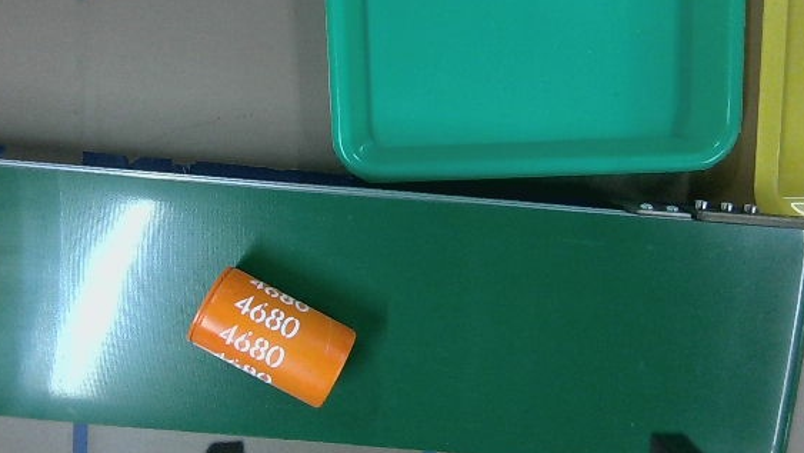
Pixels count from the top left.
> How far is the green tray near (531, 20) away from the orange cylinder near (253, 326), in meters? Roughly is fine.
0.25 m
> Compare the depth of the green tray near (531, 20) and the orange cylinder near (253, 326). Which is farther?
the green tray
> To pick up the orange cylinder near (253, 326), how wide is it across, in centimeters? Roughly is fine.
5 cm
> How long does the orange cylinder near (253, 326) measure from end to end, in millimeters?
82 mm
